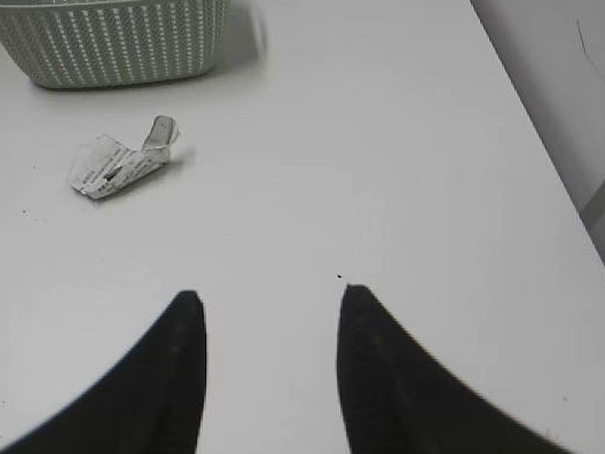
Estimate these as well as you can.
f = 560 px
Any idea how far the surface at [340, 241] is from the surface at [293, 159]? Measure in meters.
0.088 meters.

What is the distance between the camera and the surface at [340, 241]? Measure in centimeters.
41.0 centimeters.

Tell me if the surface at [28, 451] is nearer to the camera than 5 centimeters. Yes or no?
No.

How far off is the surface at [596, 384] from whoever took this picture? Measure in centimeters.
35.6 centimeters.

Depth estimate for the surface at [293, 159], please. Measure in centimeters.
45.7 centimeters.

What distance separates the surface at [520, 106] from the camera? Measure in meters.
0.509 meters.

